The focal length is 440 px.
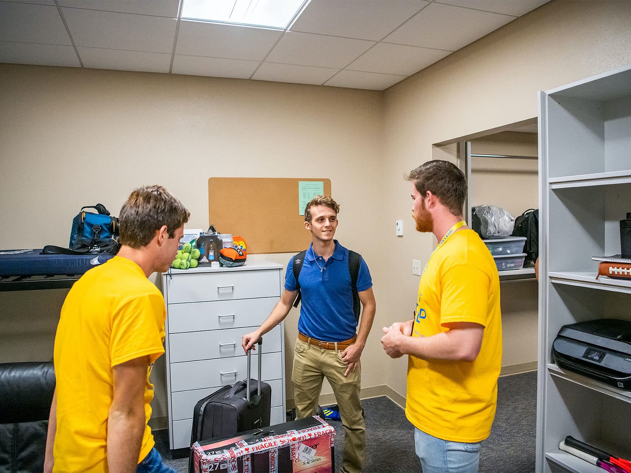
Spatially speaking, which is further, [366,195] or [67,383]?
[366,195]

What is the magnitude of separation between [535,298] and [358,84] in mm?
2467

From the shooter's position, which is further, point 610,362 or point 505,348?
point 505,348

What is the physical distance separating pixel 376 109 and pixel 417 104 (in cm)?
53

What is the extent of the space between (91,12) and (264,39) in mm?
864

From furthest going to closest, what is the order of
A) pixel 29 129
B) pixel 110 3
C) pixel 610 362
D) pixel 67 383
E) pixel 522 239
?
pixel 522 239 > pixel 29 129 > pixel 110 3 > pixel 610 362 > pixel 67 383

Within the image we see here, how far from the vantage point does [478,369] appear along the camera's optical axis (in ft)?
4.51

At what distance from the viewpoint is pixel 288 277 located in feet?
7.98

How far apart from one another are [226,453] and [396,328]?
0.88 m

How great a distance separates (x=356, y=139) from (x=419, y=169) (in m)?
2.07

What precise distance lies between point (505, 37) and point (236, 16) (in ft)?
4.67

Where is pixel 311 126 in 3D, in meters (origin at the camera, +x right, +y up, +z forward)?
(-0.03, 0.86, 3.45)

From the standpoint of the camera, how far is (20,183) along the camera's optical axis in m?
2.85

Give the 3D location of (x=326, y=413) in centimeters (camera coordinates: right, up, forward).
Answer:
(8, -128, 319)

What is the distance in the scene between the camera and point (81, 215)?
250cm

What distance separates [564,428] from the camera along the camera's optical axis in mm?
1768

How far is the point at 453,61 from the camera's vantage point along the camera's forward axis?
9.10ft

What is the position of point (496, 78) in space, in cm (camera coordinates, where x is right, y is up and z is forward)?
(100, 88, 243)

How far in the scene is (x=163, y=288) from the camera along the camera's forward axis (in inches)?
105

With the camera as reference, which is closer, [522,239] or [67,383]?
[67,383]

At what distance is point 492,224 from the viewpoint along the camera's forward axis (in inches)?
134

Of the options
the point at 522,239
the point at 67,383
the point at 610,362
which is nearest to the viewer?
the point at 67,383

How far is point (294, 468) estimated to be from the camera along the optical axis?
188cm
